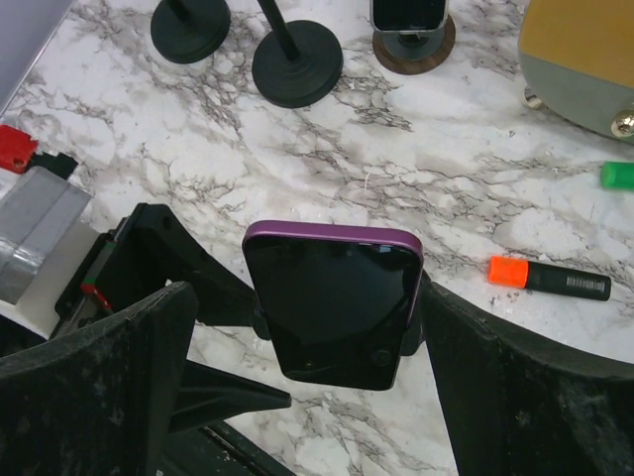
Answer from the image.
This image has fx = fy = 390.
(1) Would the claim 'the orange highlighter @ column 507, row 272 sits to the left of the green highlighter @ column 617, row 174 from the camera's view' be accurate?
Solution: yes
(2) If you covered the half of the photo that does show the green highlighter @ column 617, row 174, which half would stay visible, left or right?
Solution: left
